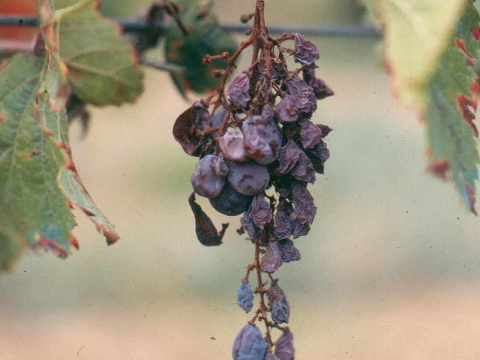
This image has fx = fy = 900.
(1) Estimate the camera's range to the red-tinged leaf at x=456, y=109.
A) 19.2 cm B) 28.2 cm
Solution: B)
(2) What's the distance between point x=405, y=92 and the red-tinged leaf at x=456, y=109?
A) 8.4 cm B) 4.8 cm
Solution: B)
(3) Of the two, point x=29, y=189 and point x=405, y=92, which is closest to the camera?
A) point x=29, y=189 B) point x=405, y=92
Solution: B)
(4) How far does the blue-grey grape at x=249, y=348 lie from the point of view of this shot?
A) 18.6 cm B) 94.8 cm C) 32.0 cm D) 55.1 cm
Solution: C)
